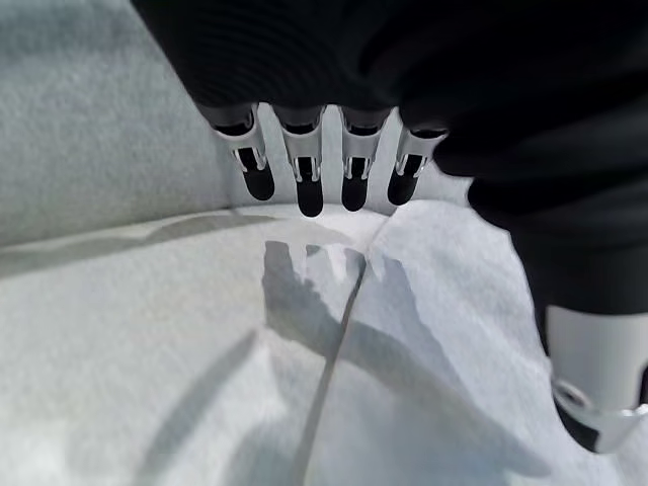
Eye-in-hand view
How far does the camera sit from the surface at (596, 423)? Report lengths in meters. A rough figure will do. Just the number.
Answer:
0.07
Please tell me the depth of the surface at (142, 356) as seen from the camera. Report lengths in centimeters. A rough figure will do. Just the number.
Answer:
11
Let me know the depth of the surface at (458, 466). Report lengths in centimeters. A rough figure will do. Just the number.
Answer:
10
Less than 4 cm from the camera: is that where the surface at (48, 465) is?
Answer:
No
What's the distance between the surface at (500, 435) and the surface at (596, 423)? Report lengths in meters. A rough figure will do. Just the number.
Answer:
0.04
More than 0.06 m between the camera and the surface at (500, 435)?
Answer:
Yes
